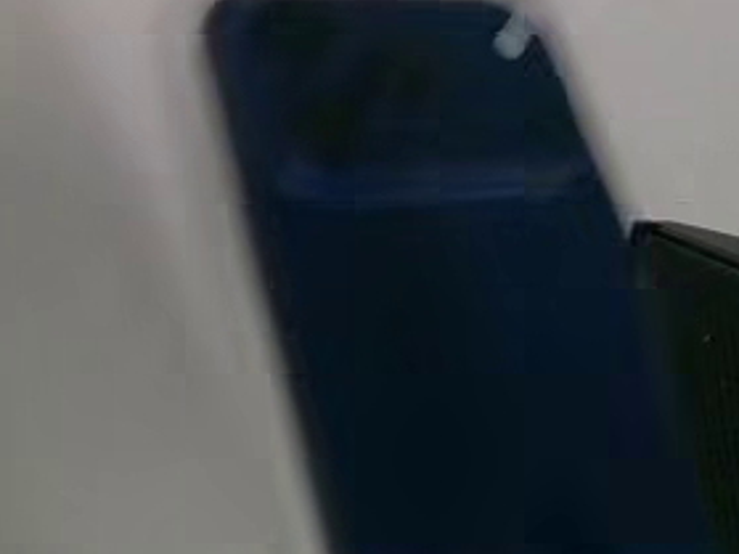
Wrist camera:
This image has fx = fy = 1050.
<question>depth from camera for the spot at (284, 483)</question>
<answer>159 mm</answer>
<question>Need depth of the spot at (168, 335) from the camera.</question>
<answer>159 mm</answer>
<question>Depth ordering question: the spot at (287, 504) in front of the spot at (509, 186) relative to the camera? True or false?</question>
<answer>true</answer>
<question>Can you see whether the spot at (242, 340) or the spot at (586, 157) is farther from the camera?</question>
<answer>the spot at (586, 157)</answer>
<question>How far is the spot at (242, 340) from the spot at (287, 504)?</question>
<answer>26 mm</answer>
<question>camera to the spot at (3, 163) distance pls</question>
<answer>155 mm</answer>
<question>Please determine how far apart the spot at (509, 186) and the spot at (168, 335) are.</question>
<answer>74 mm</answer>
